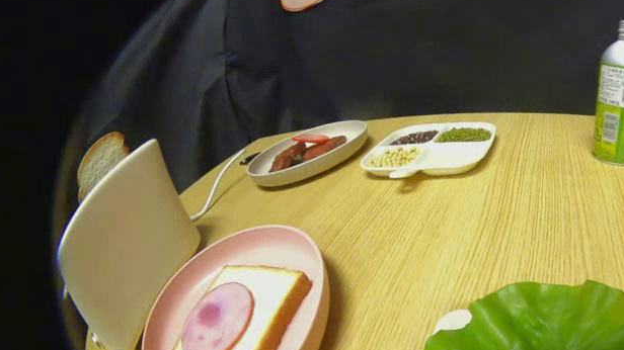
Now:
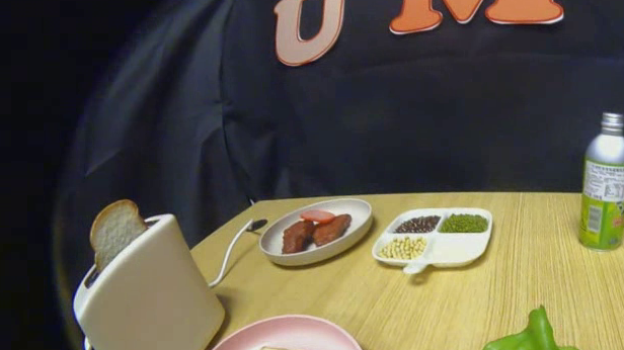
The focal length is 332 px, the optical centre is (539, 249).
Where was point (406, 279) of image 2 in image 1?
[394, 188]
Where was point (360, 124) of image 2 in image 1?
[363, 56]
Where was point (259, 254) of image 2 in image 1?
[247, 180]
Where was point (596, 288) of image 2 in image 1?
[610, 201]
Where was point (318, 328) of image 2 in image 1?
[284, 238]
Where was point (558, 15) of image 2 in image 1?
out of view
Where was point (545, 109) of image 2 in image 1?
[559, 34]
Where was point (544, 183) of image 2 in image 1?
[556, 106]
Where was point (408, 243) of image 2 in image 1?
[401, 153]
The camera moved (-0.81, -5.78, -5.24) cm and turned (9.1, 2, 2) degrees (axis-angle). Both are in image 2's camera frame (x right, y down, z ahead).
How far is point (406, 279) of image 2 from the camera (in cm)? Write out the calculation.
Same point in image 1: (394, 188)
Lens distortion: too large to triangulate
Depth by eye ≈ 39.8 cm
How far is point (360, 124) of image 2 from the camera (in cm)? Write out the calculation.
Same point in image 1: (363, 56)
Lens distortion: too large to triangulate
Depth by eye ≈ 68.2 cm
